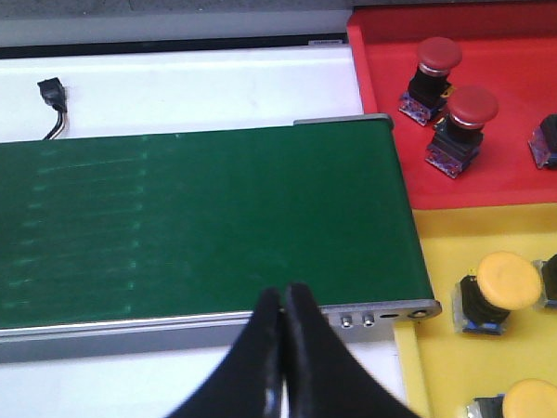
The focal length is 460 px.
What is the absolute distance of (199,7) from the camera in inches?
17.81

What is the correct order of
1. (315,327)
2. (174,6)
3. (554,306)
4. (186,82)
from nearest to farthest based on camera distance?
1. (315,327)
2. (554,306)
3. (174,6)
4. (186,82)

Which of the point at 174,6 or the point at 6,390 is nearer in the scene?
the point at 6,390

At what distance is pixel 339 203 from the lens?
0.323 meters

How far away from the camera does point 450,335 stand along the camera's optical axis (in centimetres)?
33.8

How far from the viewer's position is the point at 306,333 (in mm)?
88

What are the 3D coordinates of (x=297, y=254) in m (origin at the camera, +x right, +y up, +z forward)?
(0.013, -0.030, 0.304)

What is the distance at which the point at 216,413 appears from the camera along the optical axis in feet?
0.212

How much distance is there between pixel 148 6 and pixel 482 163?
13.90 inches

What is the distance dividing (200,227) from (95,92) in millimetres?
253

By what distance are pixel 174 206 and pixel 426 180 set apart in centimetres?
22.3

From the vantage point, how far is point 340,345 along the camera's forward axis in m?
0.085

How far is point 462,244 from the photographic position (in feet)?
1.231

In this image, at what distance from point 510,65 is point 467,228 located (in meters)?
0.218

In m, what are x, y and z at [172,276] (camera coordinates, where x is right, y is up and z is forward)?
(-0.069, -0.043, 0.298)

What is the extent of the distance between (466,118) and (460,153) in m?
0.041

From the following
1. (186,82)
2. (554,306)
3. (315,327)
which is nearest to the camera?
(315,327)

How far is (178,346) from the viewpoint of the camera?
33.3 centimetres

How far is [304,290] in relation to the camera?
0.111 meters

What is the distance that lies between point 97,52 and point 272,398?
1.720 ft

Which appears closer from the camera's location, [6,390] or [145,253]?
[145,253]

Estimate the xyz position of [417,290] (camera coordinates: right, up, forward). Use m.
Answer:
(0.087, -0.051, 0.288)
